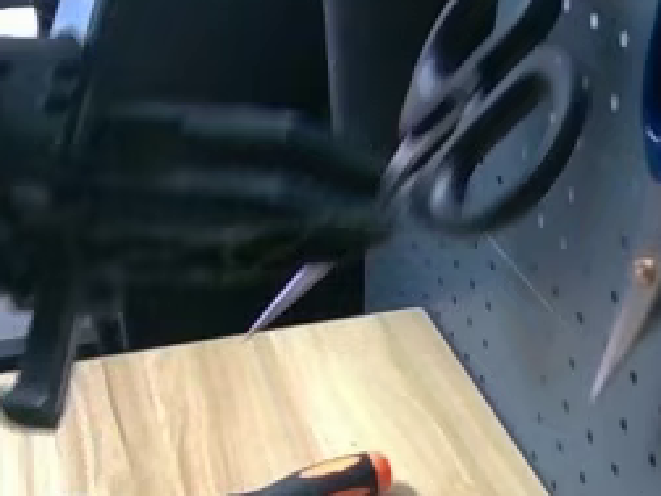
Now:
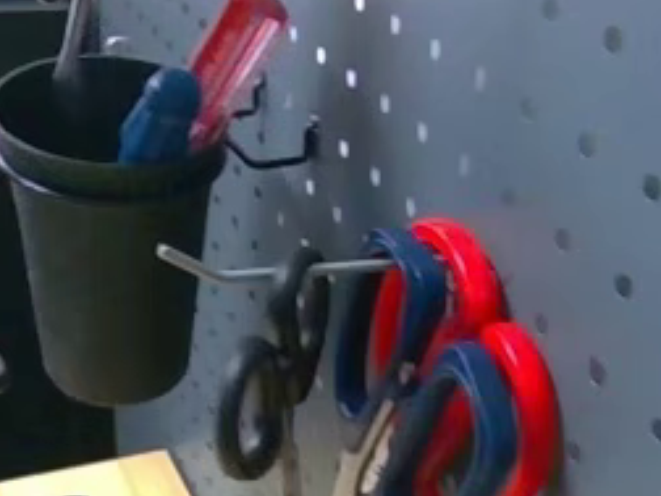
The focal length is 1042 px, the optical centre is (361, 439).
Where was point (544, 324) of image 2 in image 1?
out of view
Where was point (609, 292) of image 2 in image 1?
out of view
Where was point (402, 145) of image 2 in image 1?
out of view
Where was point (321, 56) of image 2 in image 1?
out of view
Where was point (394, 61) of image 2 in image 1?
out of view
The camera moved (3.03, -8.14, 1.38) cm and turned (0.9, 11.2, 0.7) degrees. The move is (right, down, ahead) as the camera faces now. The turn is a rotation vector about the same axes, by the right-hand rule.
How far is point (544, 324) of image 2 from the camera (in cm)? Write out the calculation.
In image 1: out of view, so can't triangulate
Depth ~ 26.2 cm
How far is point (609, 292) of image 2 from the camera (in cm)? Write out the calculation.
In image 1: out of view, so can't triangulate
Depth ~ 23.6 cm
